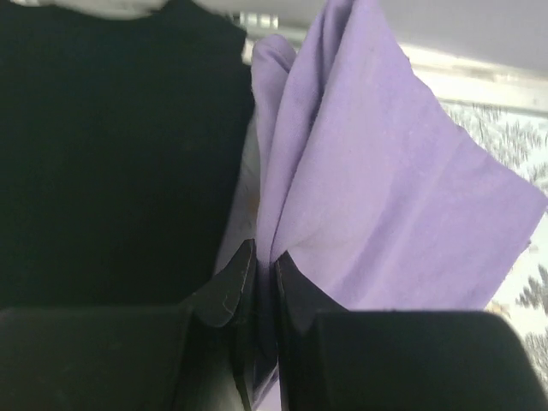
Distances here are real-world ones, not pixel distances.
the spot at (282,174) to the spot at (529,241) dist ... 22.2 cm
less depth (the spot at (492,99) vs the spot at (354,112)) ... The spot at (354,112)
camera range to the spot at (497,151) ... 25.3 cm
